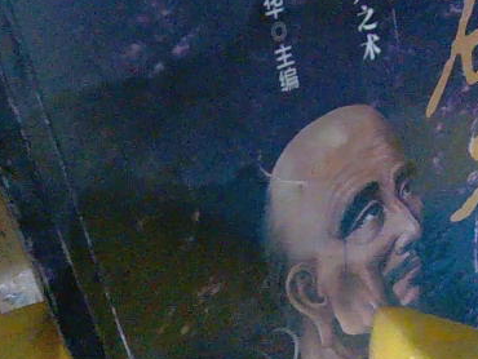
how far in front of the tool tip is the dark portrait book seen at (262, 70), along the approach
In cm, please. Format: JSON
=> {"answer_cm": 1.7}
